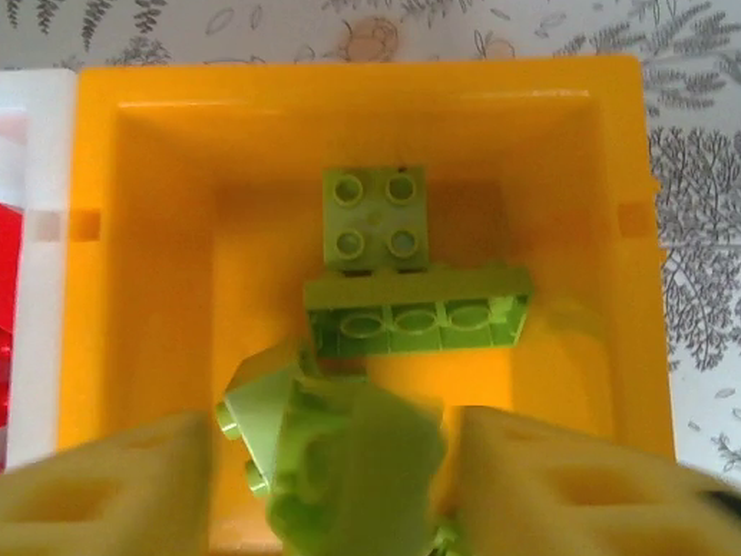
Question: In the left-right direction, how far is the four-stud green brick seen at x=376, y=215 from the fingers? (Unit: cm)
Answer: 1.4 cm to the right.

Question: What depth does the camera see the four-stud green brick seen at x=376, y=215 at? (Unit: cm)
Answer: Around 16.8 cm.

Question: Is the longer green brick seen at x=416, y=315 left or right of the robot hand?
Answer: Right.

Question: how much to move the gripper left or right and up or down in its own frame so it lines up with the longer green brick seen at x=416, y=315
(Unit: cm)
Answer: 2.6 cm to the right, then 2.3 cm down.

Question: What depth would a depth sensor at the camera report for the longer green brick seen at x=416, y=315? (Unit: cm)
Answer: Around 16.4 cm.

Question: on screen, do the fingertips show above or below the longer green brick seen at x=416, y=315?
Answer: Below.

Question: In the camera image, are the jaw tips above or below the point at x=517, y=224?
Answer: Below.

